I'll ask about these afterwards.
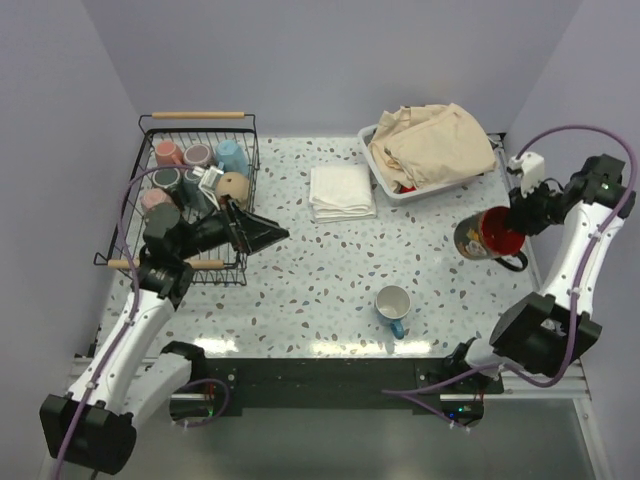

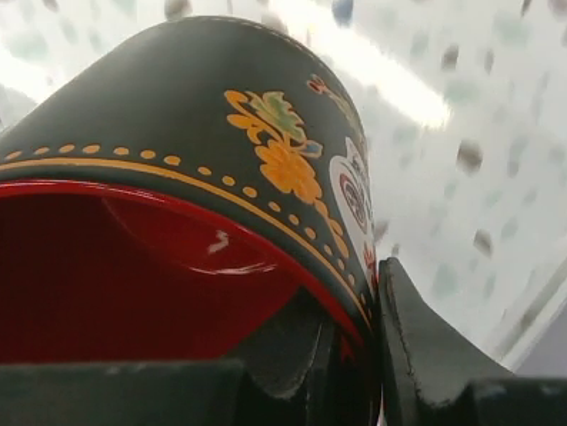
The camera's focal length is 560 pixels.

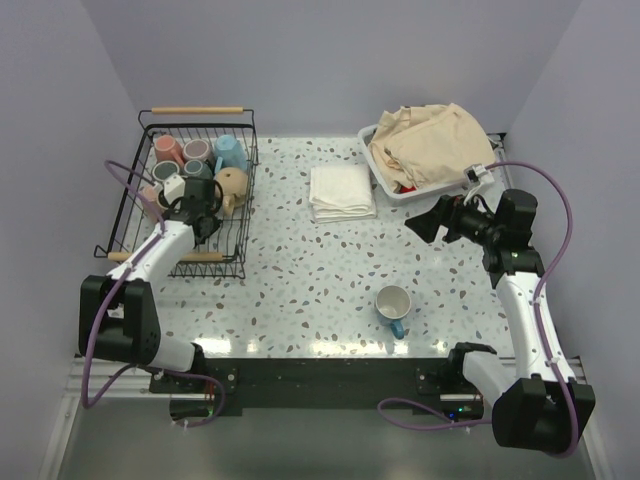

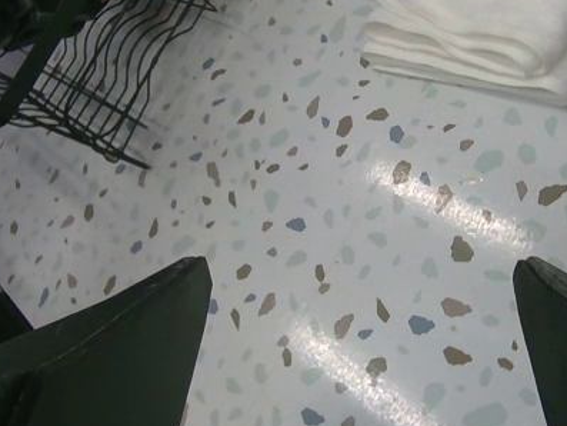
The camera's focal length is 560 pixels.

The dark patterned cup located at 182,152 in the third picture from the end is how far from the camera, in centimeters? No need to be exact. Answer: 10 cm.
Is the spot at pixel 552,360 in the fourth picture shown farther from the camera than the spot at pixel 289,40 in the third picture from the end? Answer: No.
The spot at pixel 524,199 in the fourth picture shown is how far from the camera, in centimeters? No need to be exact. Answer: 35 cm.
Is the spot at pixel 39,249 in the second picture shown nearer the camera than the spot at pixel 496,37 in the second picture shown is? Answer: Yes.
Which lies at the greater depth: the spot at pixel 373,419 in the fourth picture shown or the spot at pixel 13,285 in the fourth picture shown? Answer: The spot at pixel 13,285 in the fourth picture shown.
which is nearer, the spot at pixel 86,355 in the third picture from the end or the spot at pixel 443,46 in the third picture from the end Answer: The spot at pixel 86,355 in the third picture from the end.
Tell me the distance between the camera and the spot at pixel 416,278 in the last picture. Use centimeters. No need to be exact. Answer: 38 cm.
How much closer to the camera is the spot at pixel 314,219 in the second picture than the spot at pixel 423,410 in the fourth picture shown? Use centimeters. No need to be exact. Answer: 24 cm.
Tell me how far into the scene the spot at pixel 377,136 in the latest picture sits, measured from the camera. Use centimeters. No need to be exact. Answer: 43 cm.
